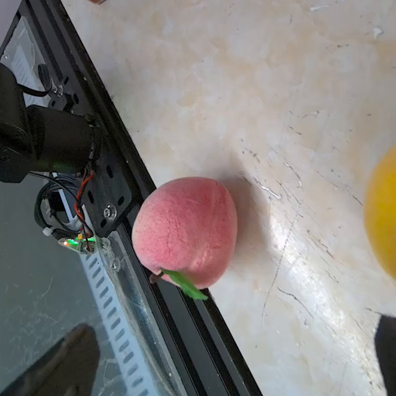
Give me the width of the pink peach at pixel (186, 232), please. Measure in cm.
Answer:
approx. 6.9 cm
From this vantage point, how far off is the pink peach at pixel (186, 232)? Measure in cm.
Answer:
approx. 19.0 cm
